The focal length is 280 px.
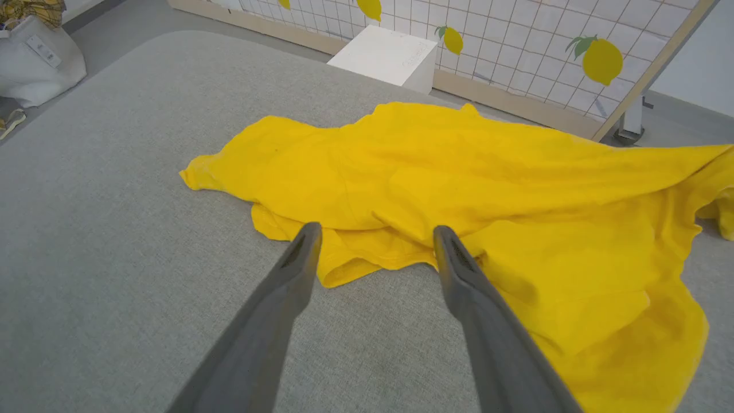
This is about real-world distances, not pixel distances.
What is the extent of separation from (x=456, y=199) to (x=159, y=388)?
0.813 ft

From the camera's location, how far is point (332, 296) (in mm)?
203

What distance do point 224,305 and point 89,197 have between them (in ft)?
0.671

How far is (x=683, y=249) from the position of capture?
7.49 inches

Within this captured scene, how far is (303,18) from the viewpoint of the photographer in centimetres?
91.5

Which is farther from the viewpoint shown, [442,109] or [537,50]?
[537,50]

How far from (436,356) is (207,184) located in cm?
23.5

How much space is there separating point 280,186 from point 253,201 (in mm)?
27

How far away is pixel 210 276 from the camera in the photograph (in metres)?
0.219

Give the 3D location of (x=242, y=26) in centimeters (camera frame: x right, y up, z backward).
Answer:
(-49.7, 71.9, -111.0)

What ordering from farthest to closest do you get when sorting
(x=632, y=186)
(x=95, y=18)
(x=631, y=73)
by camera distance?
1. (x=95, y=18)
2. (x=631, y=73)
3. (x=632, y=186)

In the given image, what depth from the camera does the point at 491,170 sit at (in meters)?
0.229

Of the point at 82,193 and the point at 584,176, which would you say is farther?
the point at 82,193

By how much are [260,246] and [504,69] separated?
733 mm

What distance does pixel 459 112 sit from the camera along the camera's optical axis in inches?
10.32

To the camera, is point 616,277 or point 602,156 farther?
point 602,156

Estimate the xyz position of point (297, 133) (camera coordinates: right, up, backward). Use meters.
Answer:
(-0.066, 0.069, -0.271)

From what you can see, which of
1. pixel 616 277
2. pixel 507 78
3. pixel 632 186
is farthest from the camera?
pixel 507 78

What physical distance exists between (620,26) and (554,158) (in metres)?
0.526

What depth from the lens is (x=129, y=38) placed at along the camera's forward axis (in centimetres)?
118.5

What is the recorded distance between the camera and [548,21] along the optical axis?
56.6 centimetres

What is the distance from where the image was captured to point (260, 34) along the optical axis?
42.56 inches

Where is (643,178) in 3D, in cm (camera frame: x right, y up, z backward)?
(20.9, 2.1, -20.6)
